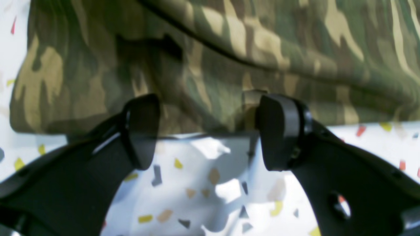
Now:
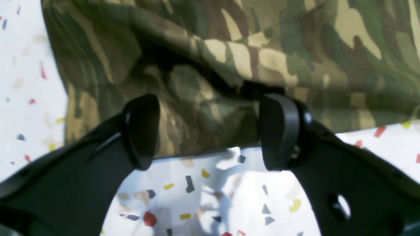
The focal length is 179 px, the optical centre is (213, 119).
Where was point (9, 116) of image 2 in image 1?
out of view
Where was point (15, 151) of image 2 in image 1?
out of view
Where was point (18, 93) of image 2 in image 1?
out of view
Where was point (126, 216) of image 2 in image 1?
hidden
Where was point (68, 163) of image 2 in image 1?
on the gripper
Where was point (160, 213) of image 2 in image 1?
hidden
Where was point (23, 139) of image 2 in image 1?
out of view
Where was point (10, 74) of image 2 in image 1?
out of view
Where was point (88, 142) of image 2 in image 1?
on the gripper
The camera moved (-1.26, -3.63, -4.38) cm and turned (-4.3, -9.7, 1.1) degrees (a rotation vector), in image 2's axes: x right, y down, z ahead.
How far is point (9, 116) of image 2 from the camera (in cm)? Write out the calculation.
Match in image 1: out of view, so can't triangulate
Estimated depth ≈ 15.5 cm
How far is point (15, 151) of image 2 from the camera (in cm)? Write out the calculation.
Match in image 1: out of view, so can't triangulate
Estimated depth ≈ 16.1 cm
